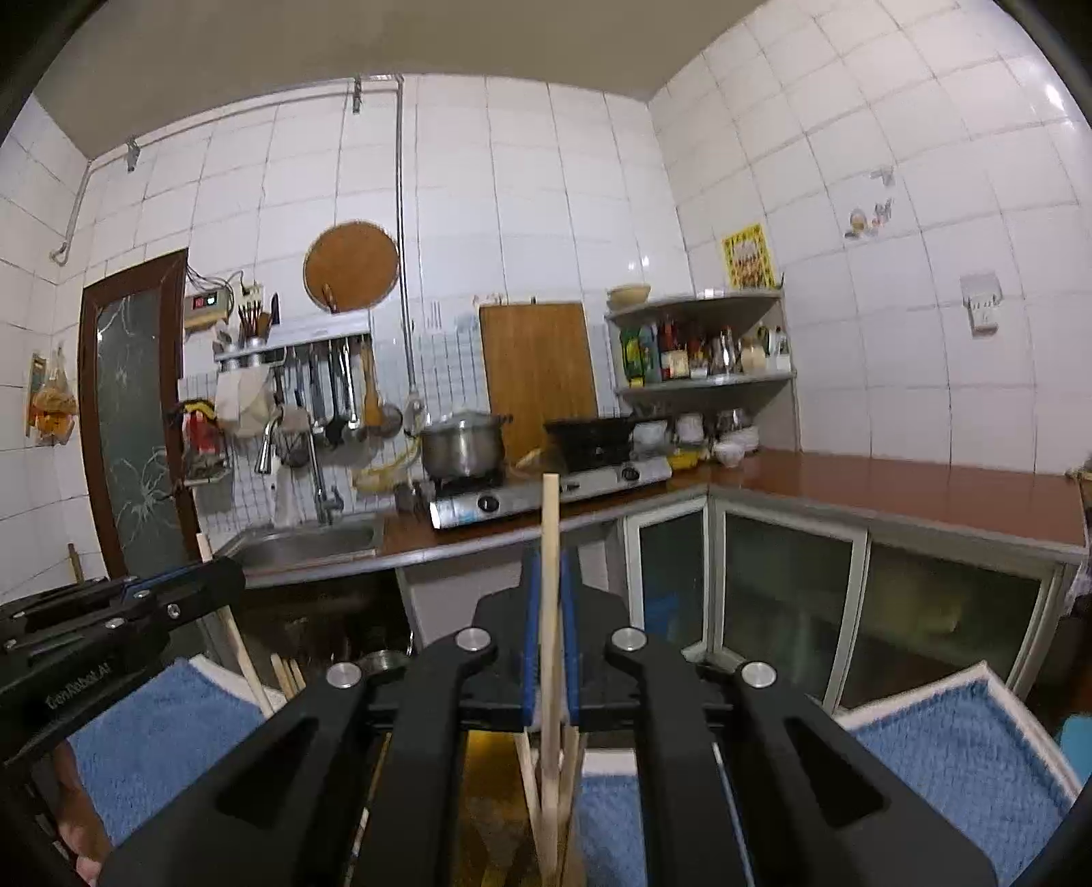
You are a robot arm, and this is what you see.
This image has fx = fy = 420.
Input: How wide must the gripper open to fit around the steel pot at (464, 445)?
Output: Roughly 23.2 cm.
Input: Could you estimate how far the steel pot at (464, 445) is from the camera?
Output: It's roughly 112.3 cm from the lens.
